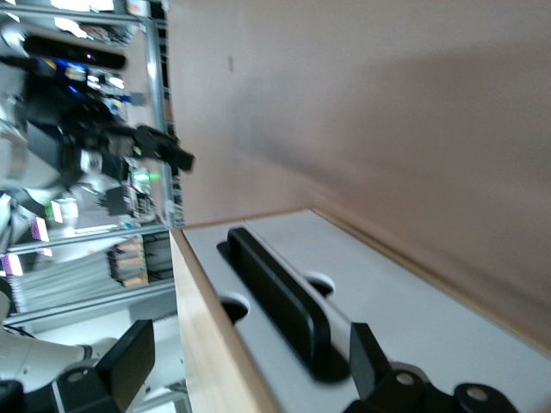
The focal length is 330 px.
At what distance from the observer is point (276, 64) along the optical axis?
20.58 inches

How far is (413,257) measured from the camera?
1.099 feet

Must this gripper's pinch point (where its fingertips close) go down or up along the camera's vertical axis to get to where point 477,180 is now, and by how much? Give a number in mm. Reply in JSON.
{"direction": "up", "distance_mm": 82}

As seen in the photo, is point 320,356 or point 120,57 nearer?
point 320,356

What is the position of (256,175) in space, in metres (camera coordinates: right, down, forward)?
(-0.043, -0.064, 0.665)

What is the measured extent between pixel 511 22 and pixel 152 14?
1782 mm

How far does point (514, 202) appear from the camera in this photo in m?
0.241

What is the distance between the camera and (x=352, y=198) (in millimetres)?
408

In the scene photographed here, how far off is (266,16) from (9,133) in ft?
1.324

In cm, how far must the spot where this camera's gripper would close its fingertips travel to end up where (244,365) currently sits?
5.8

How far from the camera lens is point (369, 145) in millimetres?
367

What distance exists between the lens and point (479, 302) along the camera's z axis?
0.892 feet

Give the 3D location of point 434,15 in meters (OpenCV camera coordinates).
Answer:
(0.130, -0.161, 0.275)

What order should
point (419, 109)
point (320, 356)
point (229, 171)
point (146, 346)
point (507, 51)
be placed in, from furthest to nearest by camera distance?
point (229, 171) → point (419, 109) → point (507, 51) → point (320, 356) → point (146, 346)

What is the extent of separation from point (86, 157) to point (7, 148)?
0.291 ft

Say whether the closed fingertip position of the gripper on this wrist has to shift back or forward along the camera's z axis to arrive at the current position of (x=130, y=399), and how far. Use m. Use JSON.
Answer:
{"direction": "back", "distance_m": 0.038}

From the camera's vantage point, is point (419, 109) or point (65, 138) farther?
point (65, 138)

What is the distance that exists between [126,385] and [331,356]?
132mm

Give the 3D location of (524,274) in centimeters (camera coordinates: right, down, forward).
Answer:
(18.1, 4.9, 24.2)

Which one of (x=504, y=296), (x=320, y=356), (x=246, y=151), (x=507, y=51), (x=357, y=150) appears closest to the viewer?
(x=320, y=356)

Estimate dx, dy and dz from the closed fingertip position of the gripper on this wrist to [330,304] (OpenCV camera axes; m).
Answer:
(0.052, 0.017, 0.100)

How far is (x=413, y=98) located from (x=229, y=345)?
263mm

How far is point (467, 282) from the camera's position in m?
0.286

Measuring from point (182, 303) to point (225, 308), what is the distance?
122 mm

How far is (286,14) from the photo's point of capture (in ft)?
1.565

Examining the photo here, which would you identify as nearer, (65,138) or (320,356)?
(320,356)

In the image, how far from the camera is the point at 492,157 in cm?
25.1
